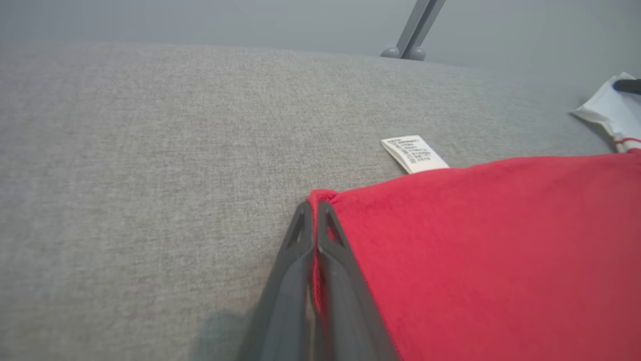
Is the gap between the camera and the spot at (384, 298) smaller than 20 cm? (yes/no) Yes.
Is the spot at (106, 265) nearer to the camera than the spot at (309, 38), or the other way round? The spot at (106, 265).
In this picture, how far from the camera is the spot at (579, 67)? Roughly 66.3 cm.
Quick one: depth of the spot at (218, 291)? Roughly 7.7 cm.
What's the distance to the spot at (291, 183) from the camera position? Roughly 10.6 cm.
